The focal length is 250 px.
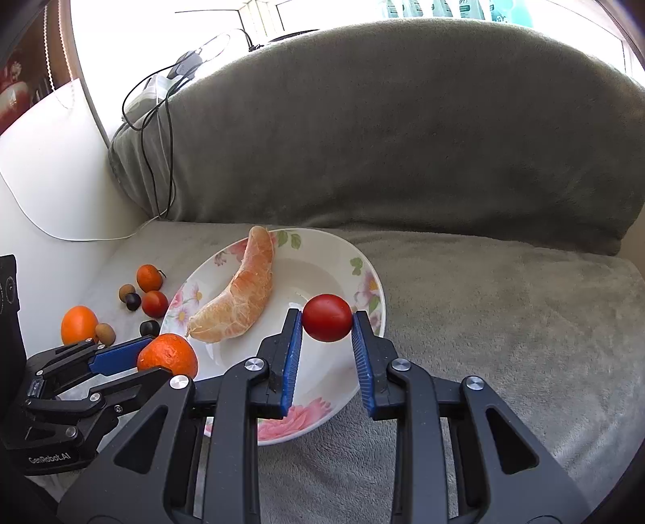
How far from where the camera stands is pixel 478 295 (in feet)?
0.53

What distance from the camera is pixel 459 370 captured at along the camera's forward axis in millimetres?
128

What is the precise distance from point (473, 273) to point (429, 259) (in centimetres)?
4.1

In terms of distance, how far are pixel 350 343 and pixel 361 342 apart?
54mm

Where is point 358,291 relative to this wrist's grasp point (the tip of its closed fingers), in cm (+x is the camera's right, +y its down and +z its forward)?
(2.2, -1.1, 3.8)

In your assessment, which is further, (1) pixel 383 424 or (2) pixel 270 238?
(2) pixel 270 238

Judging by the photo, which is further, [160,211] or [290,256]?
[160,211]

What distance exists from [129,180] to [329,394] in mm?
508

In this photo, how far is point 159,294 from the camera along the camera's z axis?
226mm

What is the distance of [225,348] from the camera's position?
0.18 metres

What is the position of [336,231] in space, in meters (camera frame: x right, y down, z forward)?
(0.013, -0.025, 0.262)

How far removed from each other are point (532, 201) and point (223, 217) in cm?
39.2

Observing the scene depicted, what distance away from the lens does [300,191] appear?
0.890 feet

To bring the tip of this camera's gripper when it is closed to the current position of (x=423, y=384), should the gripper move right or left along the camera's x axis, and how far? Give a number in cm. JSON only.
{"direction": "right", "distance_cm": 3.1}

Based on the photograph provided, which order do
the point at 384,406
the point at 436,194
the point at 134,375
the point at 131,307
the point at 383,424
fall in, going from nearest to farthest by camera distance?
1. the point at 384,406
2. the point at 134,375
3. the point at 383,424
4. the point at 436,194
5. the point at 131,307

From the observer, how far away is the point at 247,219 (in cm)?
33.9

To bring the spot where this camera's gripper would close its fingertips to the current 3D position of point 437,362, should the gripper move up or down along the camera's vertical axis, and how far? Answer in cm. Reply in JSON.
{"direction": "down", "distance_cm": 3.3}

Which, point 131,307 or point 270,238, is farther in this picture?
point 131,307

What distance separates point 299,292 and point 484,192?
188mm

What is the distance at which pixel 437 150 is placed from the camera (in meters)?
0.18

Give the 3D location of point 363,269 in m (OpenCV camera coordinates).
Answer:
(0.027, 0.011, 0.172)

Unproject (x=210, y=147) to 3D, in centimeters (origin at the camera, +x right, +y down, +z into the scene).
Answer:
(-13.9, -13.1, 26.1)

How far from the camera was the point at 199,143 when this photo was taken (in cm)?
26.1

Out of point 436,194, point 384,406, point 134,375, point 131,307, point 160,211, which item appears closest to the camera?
point 384,406

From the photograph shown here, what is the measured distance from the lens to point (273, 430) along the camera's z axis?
0.11 meters

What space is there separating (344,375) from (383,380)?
62 mm

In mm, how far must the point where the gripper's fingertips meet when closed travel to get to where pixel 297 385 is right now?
52
